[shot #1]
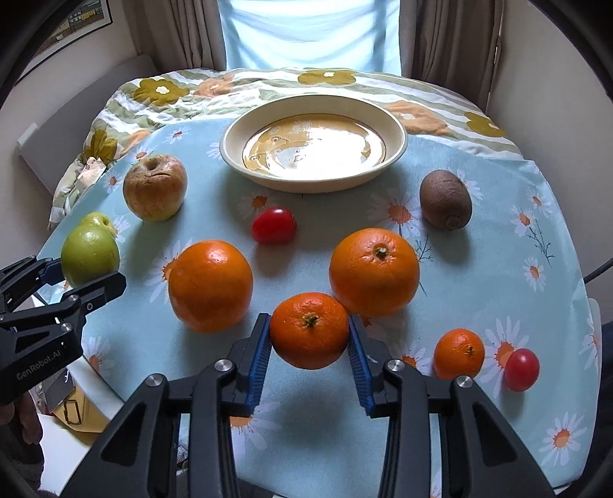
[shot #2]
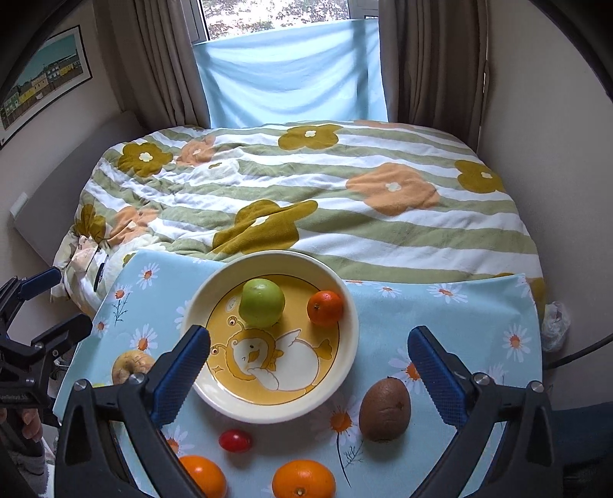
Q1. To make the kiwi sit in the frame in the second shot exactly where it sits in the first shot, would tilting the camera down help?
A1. yes

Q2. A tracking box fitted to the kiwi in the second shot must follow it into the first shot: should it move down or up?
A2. up

